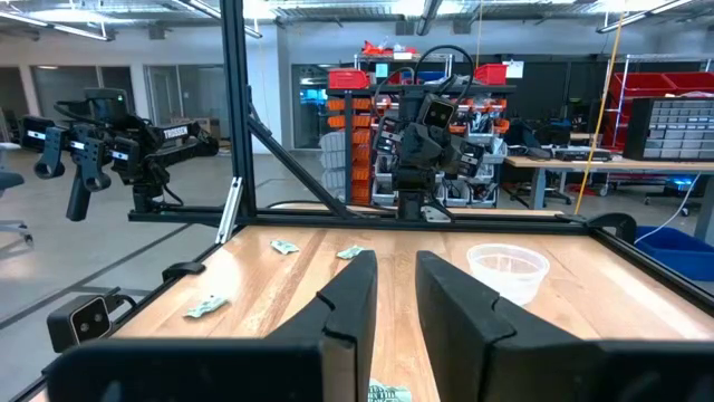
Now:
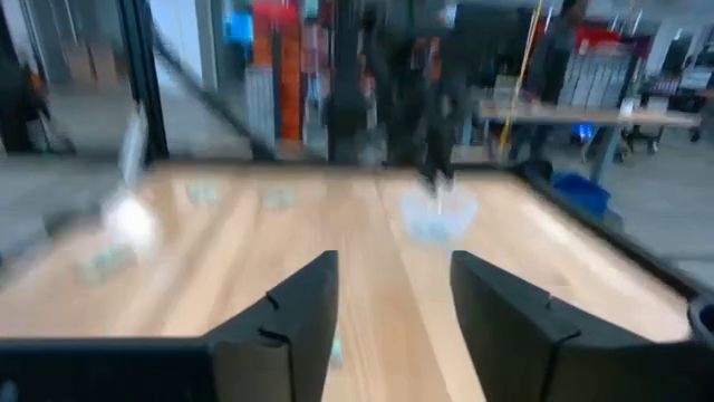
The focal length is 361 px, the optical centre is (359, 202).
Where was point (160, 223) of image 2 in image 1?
[249, 273]
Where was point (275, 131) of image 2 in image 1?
[345, 187]
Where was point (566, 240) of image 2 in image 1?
[651, 303]
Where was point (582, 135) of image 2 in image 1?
[681, 187]
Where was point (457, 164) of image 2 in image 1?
[527, 219]
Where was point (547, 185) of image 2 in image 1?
[627, 244]
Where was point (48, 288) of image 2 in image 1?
[164, 324]
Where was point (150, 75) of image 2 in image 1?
[246, 146]
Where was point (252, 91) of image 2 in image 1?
[326, 151]
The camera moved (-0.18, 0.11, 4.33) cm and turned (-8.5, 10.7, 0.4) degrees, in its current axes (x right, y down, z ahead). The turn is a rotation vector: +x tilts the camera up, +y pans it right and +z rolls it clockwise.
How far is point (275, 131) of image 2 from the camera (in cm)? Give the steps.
In image 1: (345, 187)
Lens distortion: small
With the camera's turn undone = (345, 187) rotated by (8.5, -10.7, -0.4) degrees = (275, 132)
Shift in y = 132 - 131 = 1 px, too small to triangulate
Estimated depth ≈ 261.6 cm
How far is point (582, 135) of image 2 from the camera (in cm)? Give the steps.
In image 1: (681, 187)
Lens distortion: small
With the camera's turn undone = (681, 187) rotated by (8.5, -10.7, -0.4) degrees = (580, 136)
Shift in x = 580 - 582 = -2 px, too small to triangulate
Estimated depth ≈ 401.4 cm
